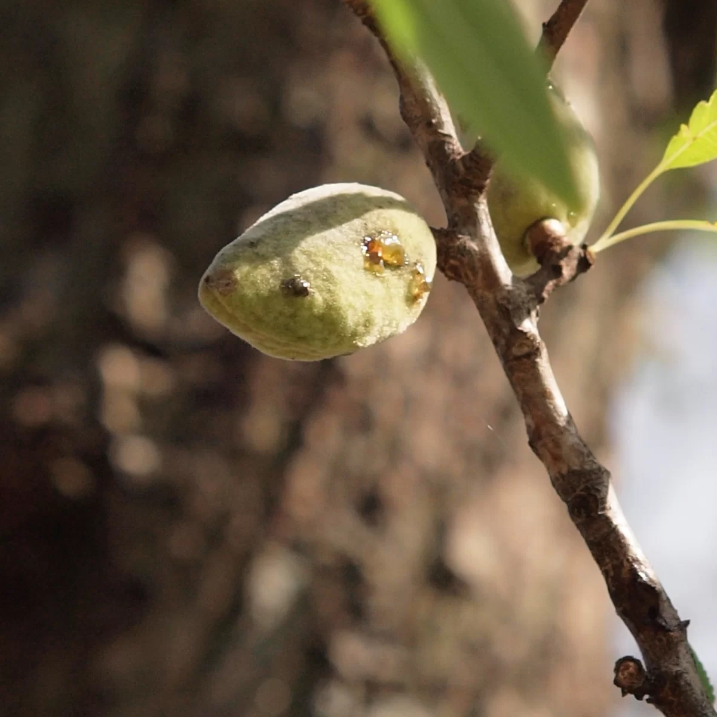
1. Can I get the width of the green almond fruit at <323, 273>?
2.5 cm
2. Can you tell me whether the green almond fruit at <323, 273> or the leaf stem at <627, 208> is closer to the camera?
The green almond fruit
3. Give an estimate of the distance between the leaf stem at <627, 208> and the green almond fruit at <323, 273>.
7.7 cm
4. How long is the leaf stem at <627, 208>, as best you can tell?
2.0 cm
